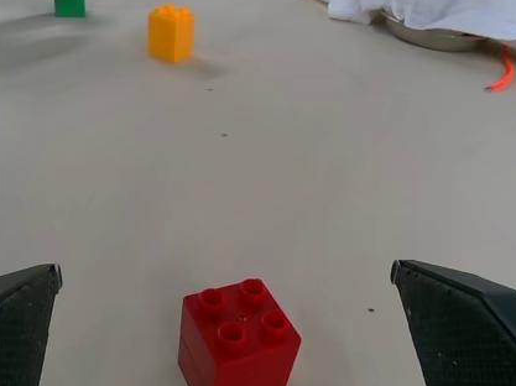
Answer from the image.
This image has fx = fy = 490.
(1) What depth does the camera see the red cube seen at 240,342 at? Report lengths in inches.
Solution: Looks like 5.7 inches.
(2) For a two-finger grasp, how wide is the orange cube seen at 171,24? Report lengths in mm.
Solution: Just about 40 millimetres.
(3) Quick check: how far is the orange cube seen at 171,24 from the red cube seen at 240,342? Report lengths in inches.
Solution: Around 13.7 inches, point to point.
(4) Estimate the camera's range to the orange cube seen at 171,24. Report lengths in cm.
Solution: Depth: 41.7 centimetres.
